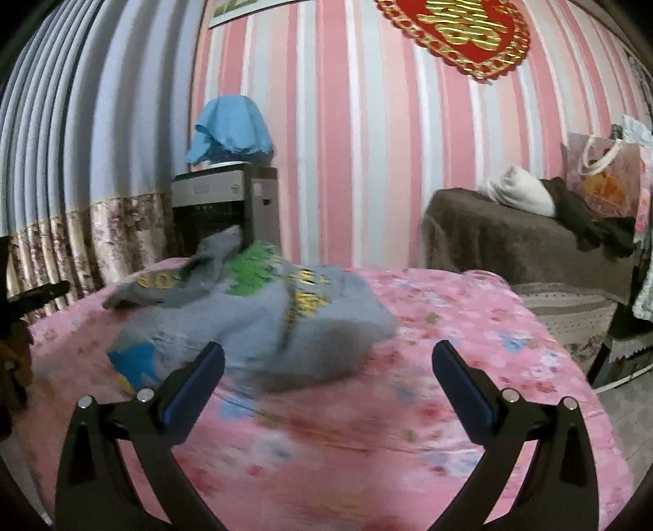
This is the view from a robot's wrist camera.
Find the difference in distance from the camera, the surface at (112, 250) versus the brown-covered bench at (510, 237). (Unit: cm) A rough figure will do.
Roughly 16 cm farther from the camera.
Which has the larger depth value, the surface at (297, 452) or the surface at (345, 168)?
The surface at (345, 168) is further.
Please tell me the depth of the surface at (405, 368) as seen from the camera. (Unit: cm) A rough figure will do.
That's 26 cm.
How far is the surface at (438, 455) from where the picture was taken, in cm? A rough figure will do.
I'd say 15 cm.
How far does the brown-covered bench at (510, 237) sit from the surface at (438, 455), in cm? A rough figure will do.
About 54 cm, straight-line.
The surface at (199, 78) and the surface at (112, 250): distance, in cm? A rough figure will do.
Best guess: 103 cm.
